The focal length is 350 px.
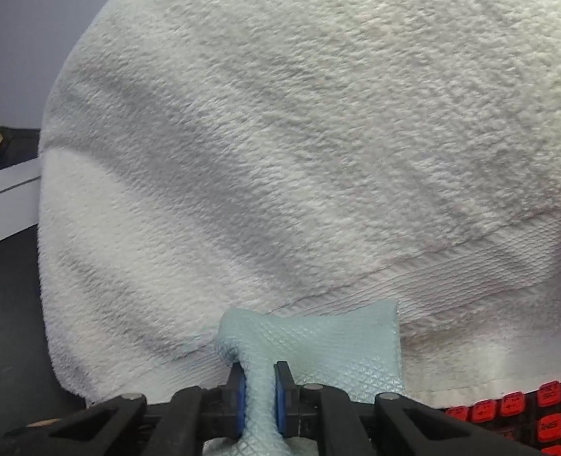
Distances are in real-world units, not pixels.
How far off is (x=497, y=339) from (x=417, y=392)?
0.068m

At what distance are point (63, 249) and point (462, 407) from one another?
34.9 cm

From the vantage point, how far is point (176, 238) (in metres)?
0.275

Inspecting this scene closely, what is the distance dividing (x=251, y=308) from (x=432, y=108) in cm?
18.4

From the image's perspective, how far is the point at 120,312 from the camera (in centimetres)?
27.3

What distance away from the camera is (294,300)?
0.794ft

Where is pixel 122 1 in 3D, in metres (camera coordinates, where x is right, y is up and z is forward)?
(-0.120, 0.191, 0.219)

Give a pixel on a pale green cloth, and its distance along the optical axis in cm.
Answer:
(309, 347), 14.2 cm

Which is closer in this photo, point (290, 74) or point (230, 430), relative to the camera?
point (230, 430)

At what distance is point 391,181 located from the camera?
20.6 cm

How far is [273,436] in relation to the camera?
9.1 cm

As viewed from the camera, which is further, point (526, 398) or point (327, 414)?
point (526, 398)

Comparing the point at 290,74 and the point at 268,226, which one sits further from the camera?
the point at 268,226

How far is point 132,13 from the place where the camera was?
0.219 metres

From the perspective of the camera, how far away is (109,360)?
274mm

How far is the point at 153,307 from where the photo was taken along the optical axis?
265mm

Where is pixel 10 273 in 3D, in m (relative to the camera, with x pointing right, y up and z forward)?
(-0.370, -0.046, 0.374)

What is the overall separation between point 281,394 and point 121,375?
0.790ft
